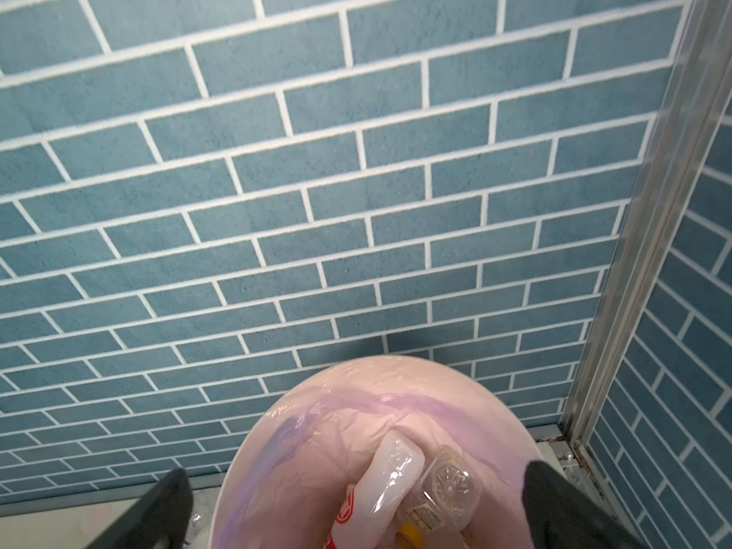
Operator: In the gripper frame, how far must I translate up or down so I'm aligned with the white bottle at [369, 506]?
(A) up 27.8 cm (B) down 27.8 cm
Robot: B
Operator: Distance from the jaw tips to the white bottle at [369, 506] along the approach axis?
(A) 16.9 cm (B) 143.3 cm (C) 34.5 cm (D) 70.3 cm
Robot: A
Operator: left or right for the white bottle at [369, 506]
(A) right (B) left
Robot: A
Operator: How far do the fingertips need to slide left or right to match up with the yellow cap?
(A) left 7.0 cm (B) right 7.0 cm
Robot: B
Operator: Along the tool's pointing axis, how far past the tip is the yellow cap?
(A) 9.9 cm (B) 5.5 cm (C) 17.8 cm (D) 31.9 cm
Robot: C
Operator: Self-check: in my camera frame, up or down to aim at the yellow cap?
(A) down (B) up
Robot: A
